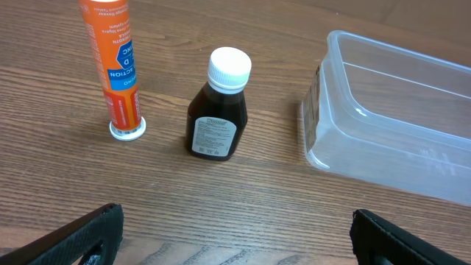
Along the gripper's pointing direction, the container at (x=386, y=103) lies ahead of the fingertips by 23.8 centimeters.
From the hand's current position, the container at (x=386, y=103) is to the right.
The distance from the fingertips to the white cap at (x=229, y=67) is 10.1 centimeters.
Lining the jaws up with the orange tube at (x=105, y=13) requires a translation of 7.6 centimeters left and 7.4 centimeters up.
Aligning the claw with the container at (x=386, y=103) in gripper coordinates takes 20.5 centimeters right and 3.3 centimeters down.
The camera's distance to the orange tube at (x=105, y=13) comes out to 13.9 centimeters.
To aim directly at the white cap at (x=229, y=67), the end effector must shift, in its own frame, up.
